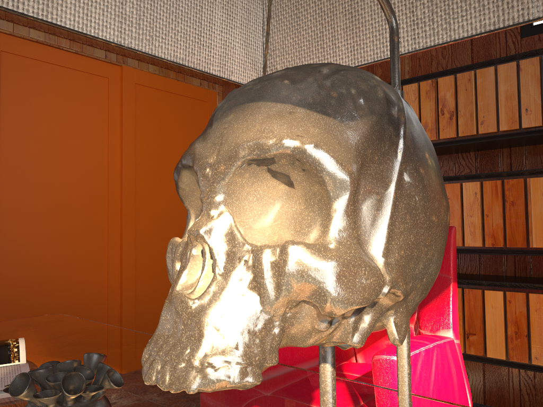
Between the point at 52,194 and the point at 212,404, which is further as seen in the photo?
the point at 52,194

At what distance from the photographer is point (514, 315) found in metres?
2.13

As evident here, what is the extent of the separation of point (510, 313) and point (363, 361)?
2.75ft

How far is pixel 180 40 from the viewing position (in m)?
0.38

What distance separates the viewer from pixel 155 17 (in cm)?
36

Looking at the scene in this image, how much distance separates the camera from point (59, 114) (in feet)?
9.43

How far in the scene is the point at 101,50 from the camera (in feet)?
10.0

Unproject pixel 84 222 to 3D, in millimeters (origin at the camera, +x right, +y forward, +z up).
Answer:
(-1179, 2967, -119)

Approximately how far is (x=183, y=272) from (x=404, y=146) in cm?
11

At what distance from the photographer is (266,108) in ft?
0.66

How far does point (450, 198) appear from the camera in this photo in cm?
233

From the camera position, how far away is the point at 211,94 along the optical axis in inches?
149

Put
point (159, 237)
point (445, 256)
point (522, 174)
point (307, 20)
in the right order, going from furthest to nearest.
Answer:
point (159, 237)
point (522, 174)
point (445, 256)
point (307, 20)

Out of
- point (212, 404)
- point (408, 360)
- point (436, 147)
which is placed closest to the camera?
point (408, 360)

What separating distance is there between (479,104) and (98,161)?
2.28 m

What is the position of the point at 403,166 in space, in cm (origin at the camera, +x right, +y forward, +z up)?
(6, 21, 2)

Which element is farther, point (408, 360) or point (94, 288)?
point (94, 288)

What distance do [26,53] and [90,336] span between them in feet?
6.63

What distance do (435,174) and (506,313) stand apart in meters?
2.25

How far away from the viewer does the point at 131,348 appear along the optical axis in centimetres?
128

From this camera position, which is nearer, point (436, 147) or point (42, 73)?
point (436, 147)

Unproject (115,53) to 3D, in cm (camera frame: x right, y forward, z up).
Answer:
(-104, 313, 100)

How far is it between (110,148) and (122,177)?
21cm
